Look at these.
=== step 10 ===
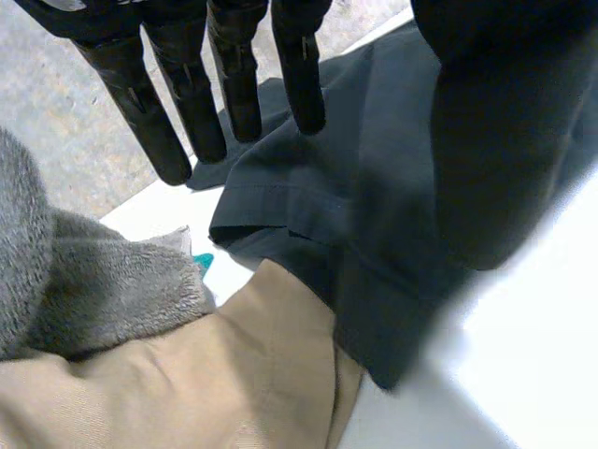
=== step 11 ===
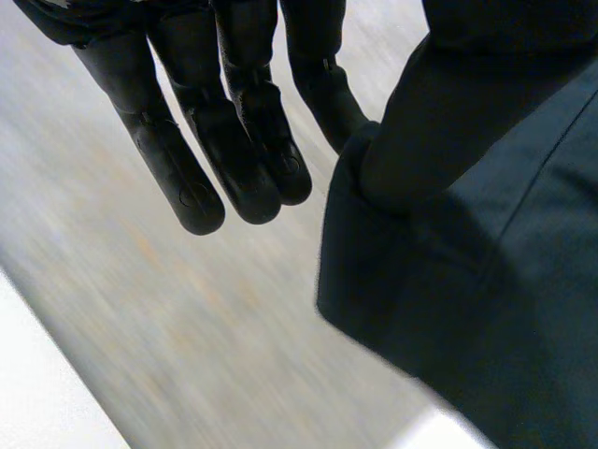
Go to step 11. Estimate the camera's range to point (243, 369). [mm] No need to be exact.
That's 685 mm.
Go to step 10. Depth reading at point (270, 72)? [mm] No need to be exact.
The depth is 661 mm.
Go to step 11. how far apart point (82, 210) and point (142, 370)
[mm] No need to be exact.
About 324 mm.
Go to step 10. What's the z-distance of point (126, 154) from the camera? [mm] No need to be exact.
I'd say 605 mm.
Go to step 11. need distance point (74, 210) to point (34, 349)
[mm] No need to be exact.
They're about 257 mm apart.
